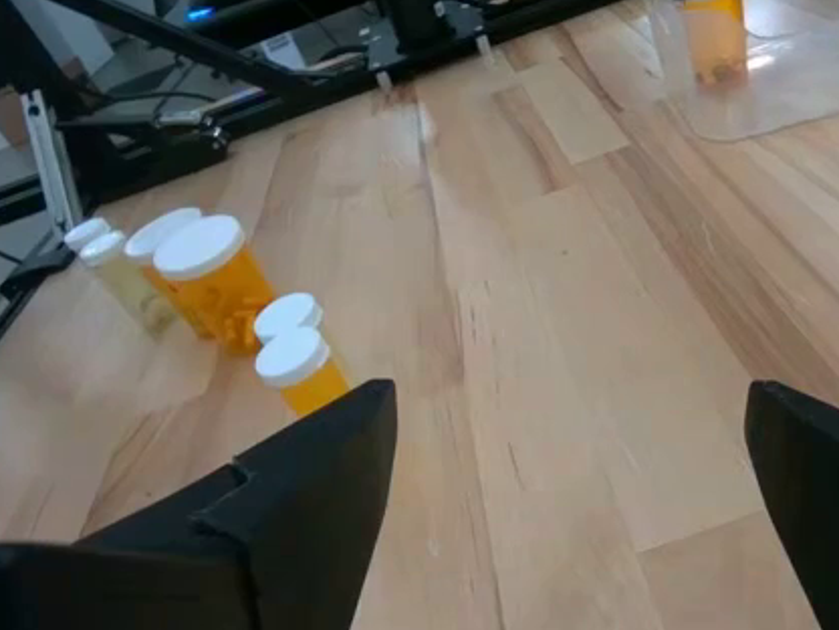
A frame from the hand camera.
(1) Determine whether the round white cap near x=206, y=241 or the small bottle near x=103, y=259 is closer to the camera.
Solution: round white cap
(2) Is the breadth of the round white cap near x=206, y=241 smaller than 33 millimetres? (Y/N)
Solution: N.
